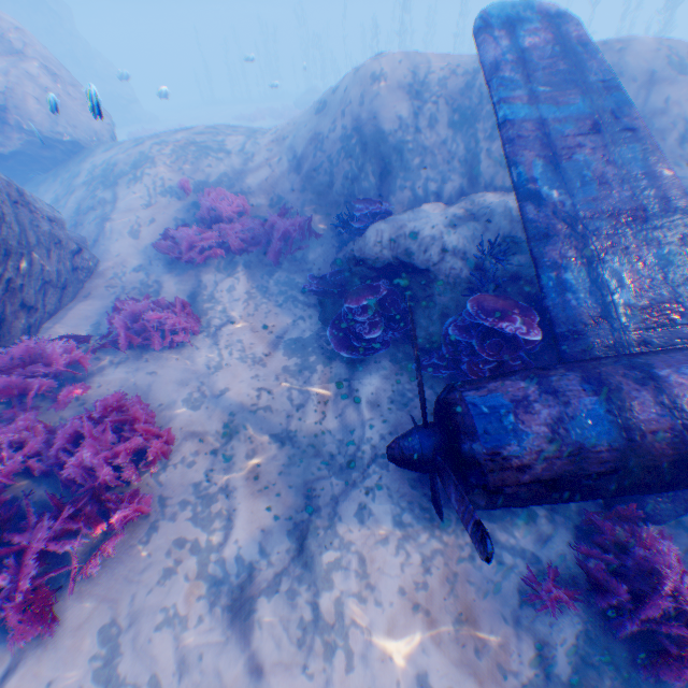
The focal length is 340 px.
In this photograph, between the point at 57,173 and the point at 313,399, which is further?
the point at 57,173

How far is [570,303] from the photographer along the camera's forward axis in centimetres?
454

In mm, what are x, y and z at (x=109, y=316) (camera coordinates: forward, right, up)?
(6441, -4398, 513)

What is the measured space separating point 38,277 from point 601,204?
9225mm

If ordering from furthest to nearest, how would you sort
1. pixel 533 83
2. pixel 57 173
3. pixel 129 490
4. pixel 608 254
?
pixel 57 173
pixel 533 83
pixel 608 254
pixel 129 490

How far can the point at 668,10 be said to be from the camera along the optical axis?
72.5ft

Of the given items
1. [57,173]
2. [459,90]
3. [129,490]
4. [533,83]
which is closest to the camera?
[129,490]

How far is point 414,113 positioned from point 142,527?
914 cm

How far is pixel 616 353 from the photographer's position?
4.41 metres

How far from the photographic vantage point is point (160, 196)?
346 inches

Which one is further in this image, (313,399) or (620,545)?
(313,399)

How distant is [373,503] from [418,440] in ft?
3.41

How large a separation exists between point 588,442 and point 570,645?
73.9 inches

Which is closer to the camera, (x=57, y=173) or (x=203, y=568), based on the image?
(x=203, y=568)

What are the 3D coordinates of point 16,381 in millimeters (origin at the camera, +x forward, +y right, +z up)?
(4699, -4472, -507)

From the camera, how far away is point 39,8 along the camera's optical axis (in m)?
28.1

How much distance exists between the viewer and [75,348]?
545 cm

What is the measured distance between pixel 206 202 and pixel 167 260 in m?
1.69

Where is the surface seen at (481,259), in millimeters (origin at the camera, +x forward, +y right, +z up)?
(5348, 2131, 1312)

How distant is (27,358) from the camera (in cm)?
502

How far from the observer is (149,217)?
8.53 m

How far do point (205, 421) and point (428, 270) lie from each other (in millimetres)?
4348

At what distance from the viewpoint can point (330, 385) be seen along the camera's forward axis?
5.54 meters
